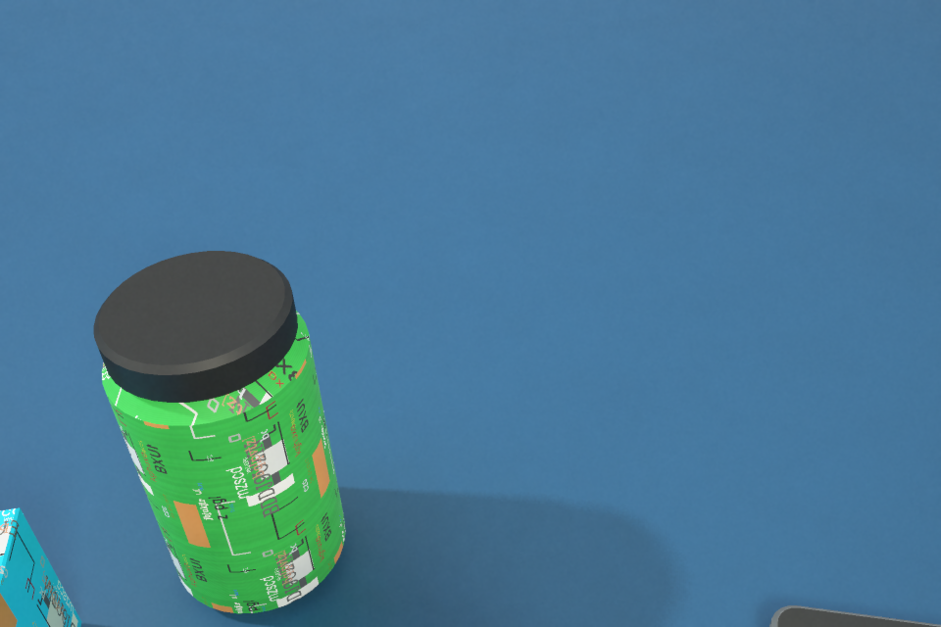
Can you tell me whether the surface at <196, 175> or the jar near <224, 426> is closer to the camera? jar near <224, 426>
i need the depth for the surface at <23, 492>
(Unit: cm) Just the number. 38.5
What's the camera's distance to the surface at <228, 154>? (Unit: cm) Just the number. 60.6
How far is the surface at <516, 471> from where the picture was taken? (Unit: cm) Just the number. 38.5
Depth reading at the surface at <873, 255>? (Unit: cm) Just the number. 49.5
Which is nearer to the camera, would you say: the surface at <596, 552> or the surface at <40, 17>? surface at <596, 552>
Taking depth into account, what's the distance between the jar near <224, 426> and the surface at <596, 552>? (Unit: cm) Just the number. 15.8
